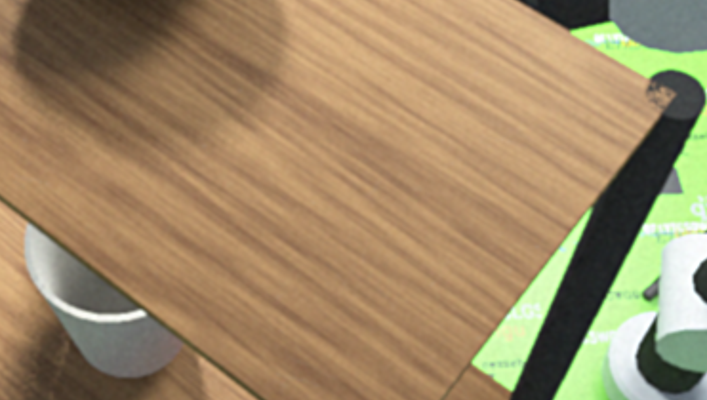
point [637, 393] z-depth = 100 cm
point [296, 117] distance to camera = 44 cm
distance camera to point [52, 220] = 42 cm
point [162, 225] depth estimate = 42 cm
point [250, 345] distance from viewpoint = 40 cm
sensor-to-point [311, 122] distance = 44 cm
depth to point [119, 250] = 41 cm
